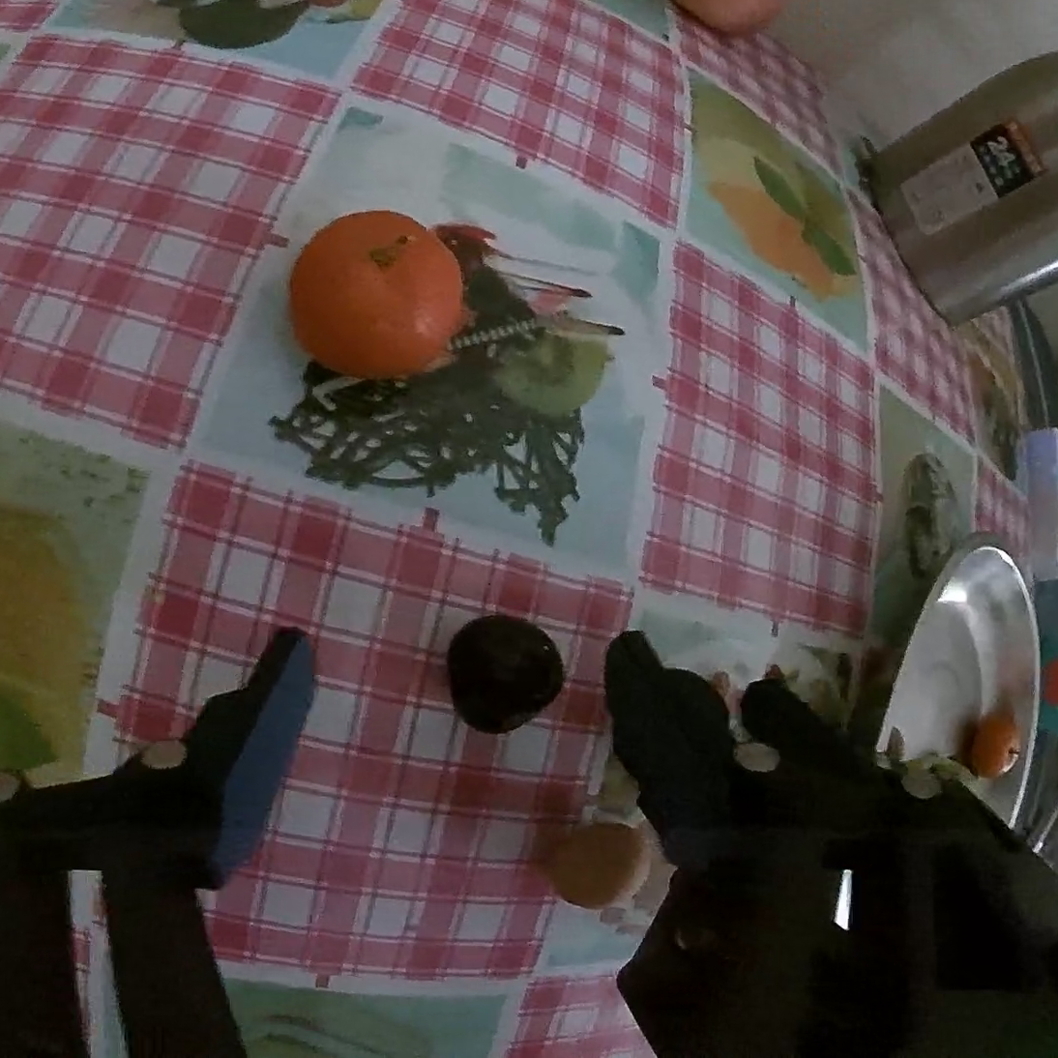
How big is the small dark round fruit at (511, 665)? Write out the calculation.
Physical span ~ 2.6 cm
Endpoints: (451, 695), (554, 644)
Span in the image = sqrt((554 - 451)**2 + (695 - 644)**2) = 115 px
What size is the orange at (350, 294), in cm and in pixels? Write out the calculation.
Physical span ~ 3.8 cm
Endpoints: (289, 294), (462, 294)
Span in the image = 462 - 289 = 173 px
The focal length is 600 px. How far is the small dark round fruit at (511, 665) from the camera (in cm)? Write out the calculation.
Depth = focal length * physical span / span in the image = 600 * 2.6 / 115 = 13.6 cm
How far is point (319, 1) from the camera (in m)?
0.160
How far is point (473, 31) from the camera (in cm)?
17.7
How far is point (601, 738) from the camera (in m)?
0.149
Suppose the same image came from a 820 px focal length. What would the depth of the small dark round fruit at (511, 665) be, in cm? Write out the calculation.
Depth = focal length * physical span / span in the image = 820 * 2.6 / 115 = 18.5 cm
